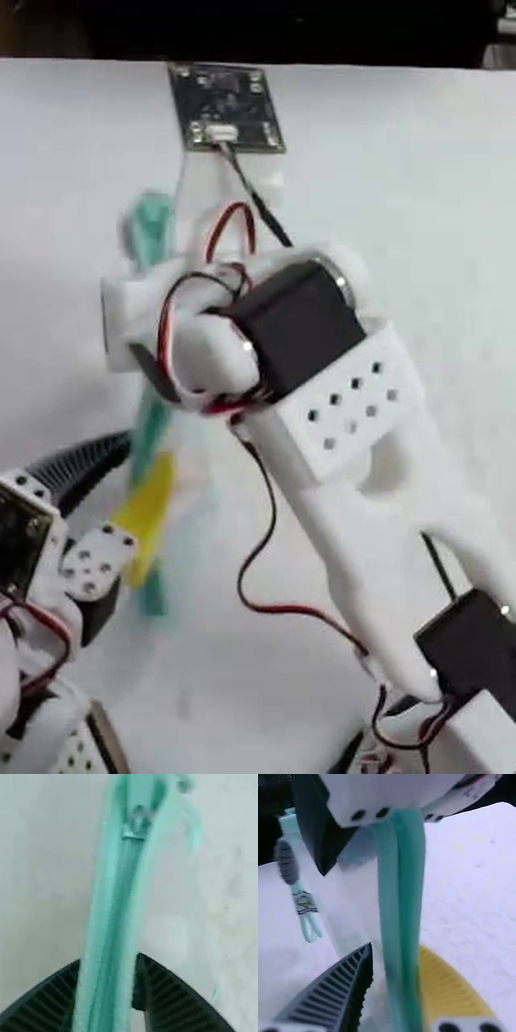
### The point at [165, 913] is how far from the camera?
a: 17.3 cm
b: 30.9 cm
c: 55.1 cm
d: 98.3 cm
b

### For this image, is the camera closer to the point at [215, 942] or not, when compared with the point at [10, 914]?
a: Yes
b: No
a

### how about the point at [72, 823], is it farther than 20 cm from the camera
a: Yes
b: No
a

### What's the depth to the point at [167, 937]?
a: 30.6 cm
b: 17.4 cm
a

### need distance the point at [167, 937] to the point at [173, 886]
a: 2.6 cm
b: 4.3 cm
b

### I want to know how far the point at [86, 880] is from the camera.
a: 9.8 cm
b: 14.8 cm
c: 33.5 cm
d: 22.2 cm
c

